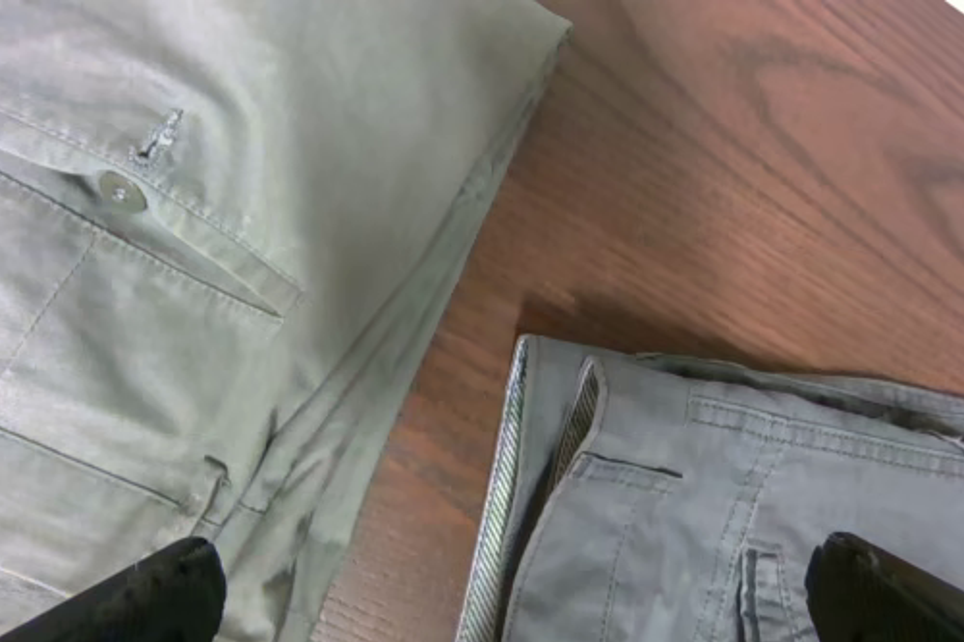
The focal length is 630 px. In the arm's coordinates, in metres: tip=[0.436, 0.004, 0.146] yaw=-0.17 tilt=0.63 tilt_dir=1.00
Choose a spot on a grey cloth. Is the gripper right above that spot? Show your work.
Grey cloth: pixel (720, 461)
Going straight down, the gripper lands at: (406, 476)
Error right in the image ≈ 0.134 m
Error up in the image ≈ 0.006 m
Image right, in the arm's axes = (cos(yaw), sin(yaw)) = (cos(-0.17), sin(-0.17)) = (0.986, -0.169)
Image up, in the arm's axes = (-sin(yaw), cos(yaw)) = (0.169, 0.986)
Move = error right · image right + error up · image up = 0.134 · (0.986, -0.169) + 0.006 · (0.169, 0.986) = (0.133, -0.017) m
New position = tip + move = (0.436, 0.004) + (0.133, -0.017) = (0.569, -0.013) m
Distance to move = √(0.133² + (-0.017)²) = 0.134 m
Lined up (within 0.02 m)? 0.134 ≥ 0.02, so no
